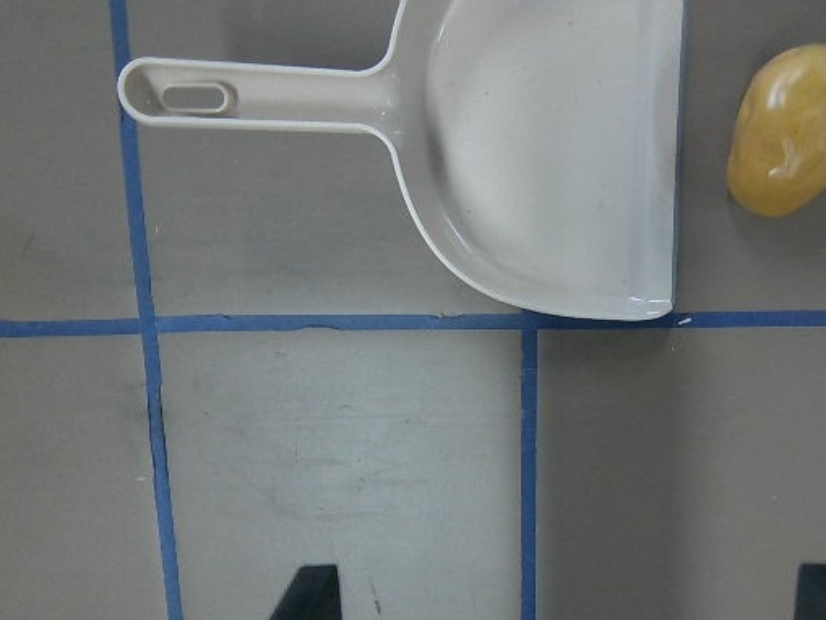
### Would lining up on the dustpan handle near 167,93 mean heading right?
No.

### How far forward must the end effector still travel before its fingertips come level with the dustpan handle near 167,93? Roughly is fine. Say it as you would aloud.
Two hundred fifty-two millimetres.

